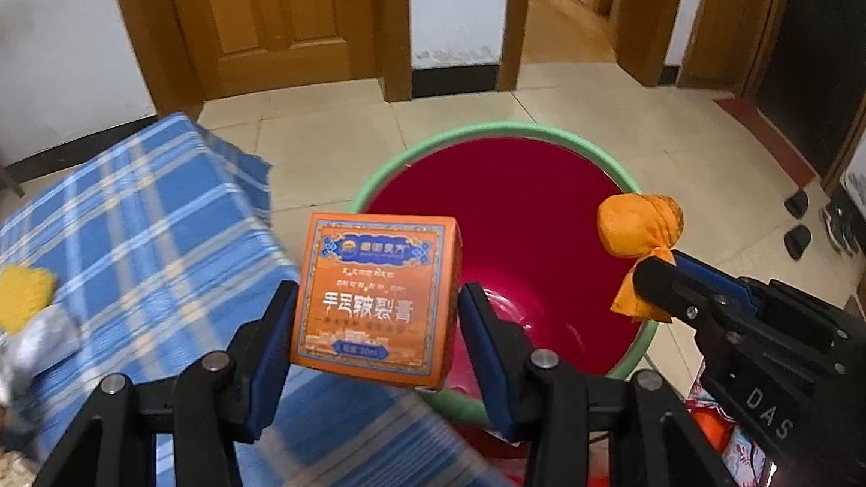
**With the gripper opened to 0.06 meters, will the orange box at column 380, row 279 fit between the fingers? (yes/no)**
Yes

**What depth does the camera see the orange box at column 380, row 279 at?**
0.096 meters

